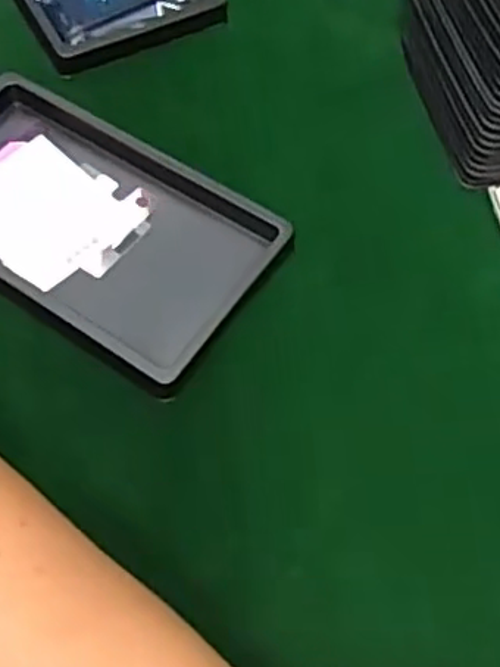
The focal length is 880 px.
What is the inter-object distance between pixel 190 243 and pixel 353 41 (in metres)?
0.149

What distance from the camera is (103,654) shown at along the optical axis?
0.764 feet

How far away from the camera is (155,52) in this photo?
42.6 centimetres

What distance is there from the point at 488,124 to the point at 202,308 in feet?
0.456

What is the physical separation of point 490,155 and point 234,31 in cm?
14.6

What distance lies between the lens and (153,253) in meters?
0.362

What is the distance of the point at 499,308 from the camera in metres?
0.368

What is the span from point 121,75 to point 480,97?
0.554ft

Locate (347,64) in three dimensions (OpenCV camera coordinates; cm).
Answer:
(4.7, -13.1, 42.9)

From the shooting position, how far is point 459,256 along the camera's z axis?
0.382 m

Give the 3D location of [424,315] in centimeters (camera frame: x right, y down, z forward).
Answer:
(7.0, -0.8, 36.8)

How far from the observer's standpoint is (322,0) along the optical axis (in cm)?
44.8

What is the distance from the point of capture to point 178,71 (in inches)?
16.84

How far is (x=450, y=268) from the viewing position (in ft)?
1.247

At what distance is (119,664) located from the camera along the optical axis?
9.15 inches

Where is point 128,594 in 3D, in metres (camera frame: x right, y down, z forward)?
(-0.035, 0.074, 0.253)
